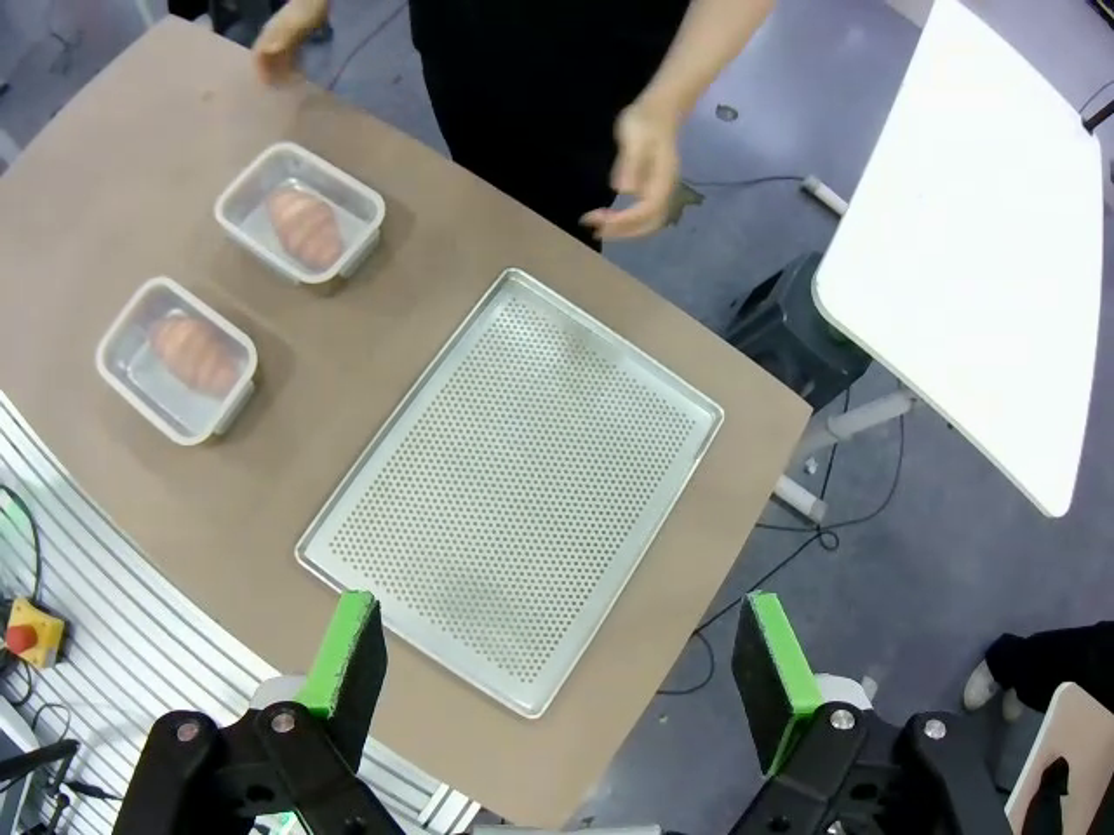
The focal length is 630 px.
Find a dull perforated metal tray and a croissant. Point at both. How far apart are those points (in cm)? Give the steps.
Dull perforated metal tray: at (509, 500), depth ≈ 66.2 cm
Croissant: at (303, 221), depth ≈ 66.0 cm
Gap in the image plane ≈ 39.7 cm
Depth gap = 66.2 − 66.0 = 0.2 cm
Distance = √(gap in the image plane² + depth gap²) = √(39.7² + 0.2²) = 39.7 cm
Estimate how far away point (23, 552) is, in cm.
66.8
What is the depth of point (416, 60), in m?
1.818
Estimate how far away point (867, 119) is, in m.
2.095
